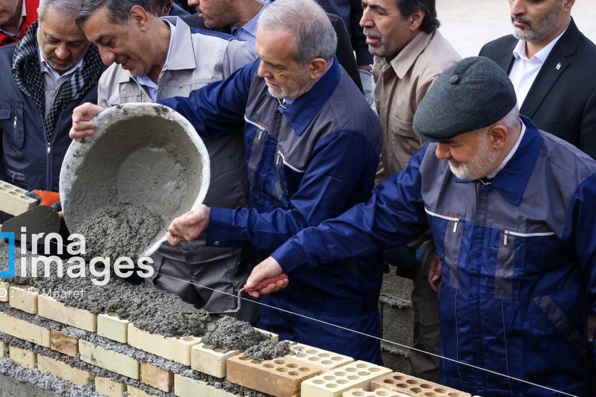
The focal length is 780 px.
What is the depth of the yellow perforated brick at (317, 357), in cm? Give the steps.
Edges: (289, 344), (352, 361)
Real size ≈ 20.8 cm
Size in pixels = sqrt((352 - 289)^2 + (361 - 344)^2) = 65 px
Depth = focal length * real size / size in pixels = 780 * 20.8 / 65 = 249.6 cm
